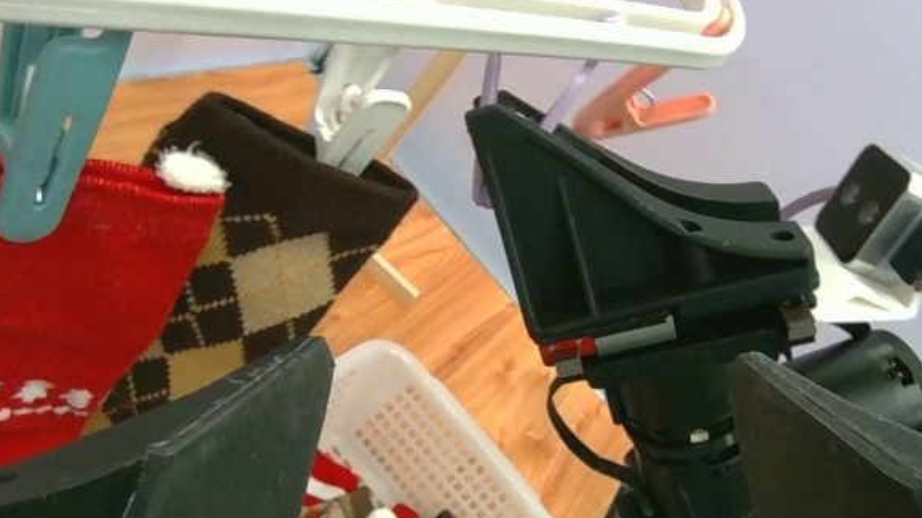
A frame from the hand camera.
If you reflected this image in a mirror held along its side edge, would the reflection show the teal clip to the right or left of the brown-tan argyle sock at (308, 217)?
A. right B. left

A

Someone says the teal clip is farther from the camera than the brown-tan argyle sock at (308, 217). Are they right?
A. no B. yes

A

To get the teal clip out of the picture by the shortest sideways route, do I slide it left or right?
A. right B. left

B

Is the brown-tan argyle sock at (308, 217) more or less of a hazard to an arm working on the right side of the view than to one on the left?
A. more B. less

B

